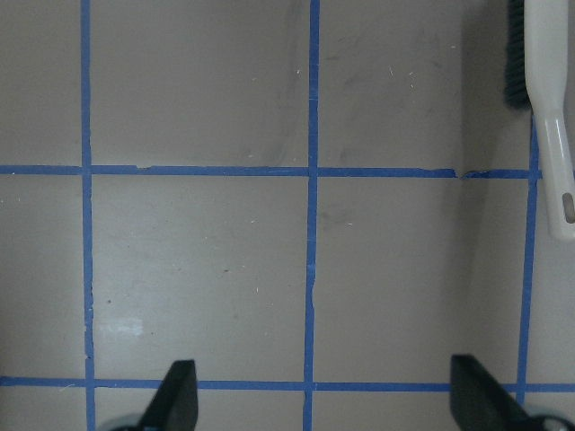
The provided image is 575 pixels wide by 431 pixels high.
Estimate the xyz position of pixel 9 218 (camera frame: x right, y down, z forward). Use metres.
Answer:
(-0.305, 0.002, 0.454)

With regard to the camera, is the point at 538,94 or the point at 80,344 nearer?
the point at 538,94

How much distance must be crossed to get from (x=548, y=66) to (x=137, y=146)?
1.351 feet

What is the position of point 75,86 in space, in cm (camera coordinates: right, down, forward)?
(-22.7, -13.9, 44.2)

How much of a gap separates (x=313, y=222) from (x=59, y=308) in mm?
296

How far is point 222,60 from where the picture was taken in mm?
440

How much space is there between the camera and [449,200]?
0.450 metres

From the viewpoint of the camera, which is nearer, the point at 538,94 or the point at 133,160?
the point at 538,94

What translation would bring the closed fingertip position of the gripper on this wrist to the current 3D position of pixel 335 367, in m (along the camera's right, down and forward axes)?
(0.040, 0.110, 0.304)

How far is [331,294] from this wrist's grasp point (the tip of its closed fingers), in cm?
30.1

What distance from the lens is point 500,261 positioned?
0.455 meters

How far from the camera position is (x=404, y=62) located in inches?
17.28

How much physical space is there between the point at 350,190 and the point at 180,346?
25.5 cm

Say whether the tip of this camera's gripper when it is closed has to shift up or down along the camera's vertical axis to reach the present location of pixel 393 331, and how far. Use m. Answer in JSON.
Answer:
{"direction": "down", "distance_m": 0.069}

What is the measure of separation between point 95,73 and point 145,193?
0.137 metres

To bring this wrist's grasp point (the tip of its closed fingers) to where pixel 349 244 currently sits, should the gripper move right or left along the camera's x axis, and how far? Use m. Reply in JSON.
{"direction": "right", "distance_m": 0.053}

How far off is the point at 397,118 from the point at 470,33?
11.5 cm

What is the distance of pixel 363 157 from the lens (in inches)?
17.59

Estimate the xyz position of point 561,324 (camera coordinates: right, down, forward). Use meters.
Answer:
(0.303, 0.119, 0.460)

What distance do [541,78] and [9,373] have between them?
63.3cm

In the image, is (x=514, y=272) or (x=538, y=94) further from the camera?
(x=514, y=272)

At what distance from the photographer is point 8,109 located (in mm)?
445

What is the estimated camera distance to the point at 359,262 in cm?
45.6

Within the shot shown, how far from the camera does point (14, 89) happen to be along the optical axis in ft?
1.453

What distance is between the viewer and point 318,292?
458 millimetres
